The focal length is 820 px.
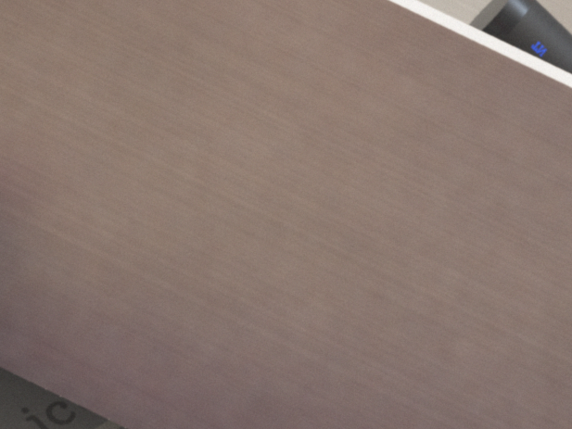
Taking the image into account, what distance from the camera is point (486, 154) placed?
263mm

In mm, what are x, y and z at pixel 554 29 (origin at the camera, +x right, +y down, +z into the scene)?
(186, -128, 573)

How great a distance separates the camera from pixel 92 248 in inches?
12.64

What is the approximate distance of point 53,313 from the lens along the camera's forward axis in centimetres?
34.2

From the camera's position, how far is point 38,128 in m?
0.301

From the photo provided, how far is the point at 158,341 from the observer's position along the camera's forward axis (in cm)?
33.5

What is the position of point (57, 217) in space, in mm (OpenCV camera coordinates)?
(-88, 1, 318)

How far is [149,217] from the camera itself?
0.307m

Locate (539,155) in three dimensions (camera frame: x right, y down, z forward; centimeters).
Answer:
(7.9, -1.9, 25.9)

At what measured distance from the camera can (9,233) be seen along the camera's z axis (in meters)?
0.328

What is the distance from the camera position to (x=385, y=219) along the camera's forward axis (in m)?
0.283

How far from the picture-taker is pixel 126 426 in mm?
363
